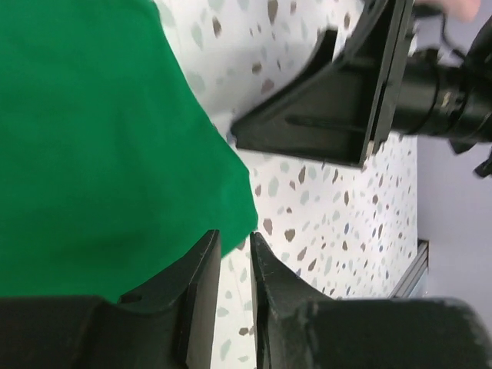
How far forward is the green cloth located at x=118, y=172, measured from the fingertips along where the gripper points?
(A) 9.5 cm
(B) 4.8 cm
B
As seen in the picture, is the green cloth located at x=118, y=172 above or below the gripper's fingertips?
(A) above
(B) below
A
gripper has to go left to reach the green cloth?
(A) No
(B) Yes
B
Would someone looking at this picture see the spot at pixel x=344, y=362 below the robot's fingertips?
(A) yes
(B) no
A
